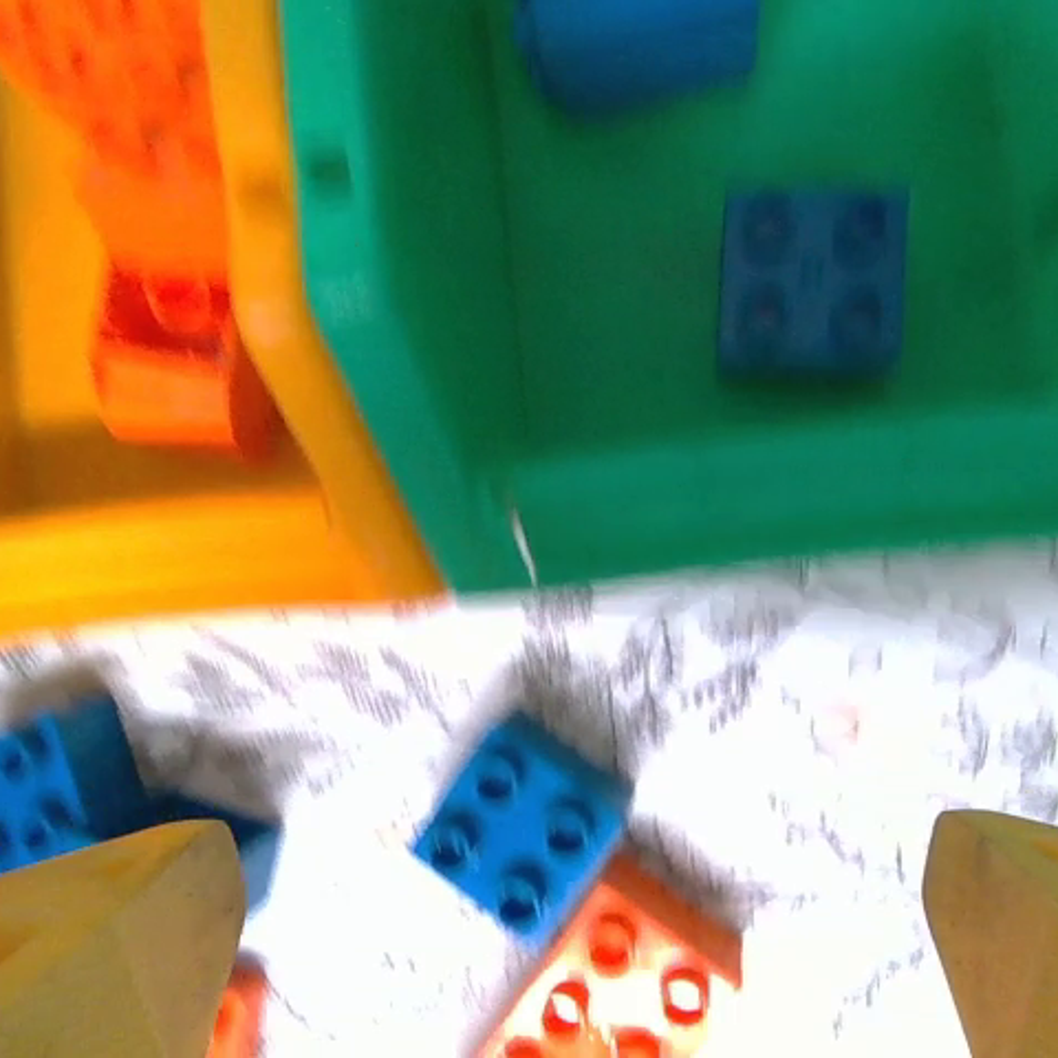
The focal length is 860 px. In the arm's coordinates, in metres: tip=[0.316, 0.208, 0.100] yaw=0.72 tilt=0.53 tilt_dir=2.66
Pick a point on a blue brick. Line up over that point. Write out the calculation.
Blue brick: at (814, 258)
Going straight down, the gripper lands at: (665, 721)
Error right in the picture ≈ 0.031 m
Error up in the picture ≈ 0.085 m
Picture right, in the arm's axes = (cos(yaw), sin(yaw)) = (cos(0.72), sin(0.72)) = (0.752, 0.659)
Picture up, in the arm's axes = (-sin(yaw), cos(yaw)) = (-0.659, 0.752)
Move = error right × picture right + error up × picture up = 0.031 × (0.752, 0.659) + 0.085 × (-0.659, 0.752) = (-0.033, 0.084) m
Goal = tip + move = (0.316, 0.208) + (-0.033, 0.084) = (0.283, 0.292) m
Distance to move = √((-0.033)² + 0.084²) = 0.090 m
Lined up before the move (within 0.02 m)? 0.090 ≥ 0.02, so no
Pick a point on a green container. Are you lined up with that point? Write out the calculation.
Green container: at (510, 254)
Going straight down, the gripper lands at: (665, 721)
Error right in the picture ≈ -0.028 m
Error up in the picture ≈ 0.096 m
Picture right, in the arm's axes = (cos(yaw), sin(yaw)) = (cos(0.72), sin(0.72)) = (0.752, 0.659)
Picture up, in the arm's axes = (-sin(yaw), cos(yaw)) = (-0.659, 0.752)
Move = error right × picture right + error up × picture up = -0.028 × (0.752, 0.659) + 0.096 × (-0.659, 0.752) = (-0.084, 0.054) m
Goal = tip + move = (0.316, 0.208) + (-0.084, 0.054) = (0.232, 0.262) m
Distance to move = √((-0.084)² + 0.054²) = 0.100 m
Lined up (within 0.02 m)? 0.100 ≥ 0.02, so no
